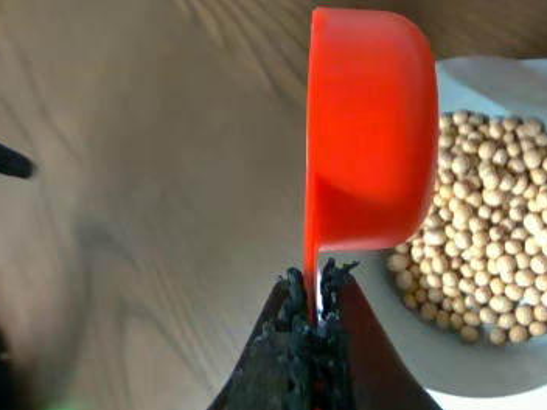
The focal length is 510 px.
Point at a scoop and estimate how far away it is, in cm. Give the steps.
Location: (373, 79)
Edges: (307, 159), (434, 163)
Size in pixels = sqrt((434 - 307)**2 + (163 - 159)**2) = 127 px
Physical size ~ 2.4 cm
Distance from the camera = focal length * physical size / size in pixels = 510 * 2.4 / 127 = 9.6 cm
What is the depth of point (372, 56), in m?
0.094
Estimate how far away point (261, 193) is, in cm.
34.9
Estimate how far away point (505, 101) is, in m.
0.197
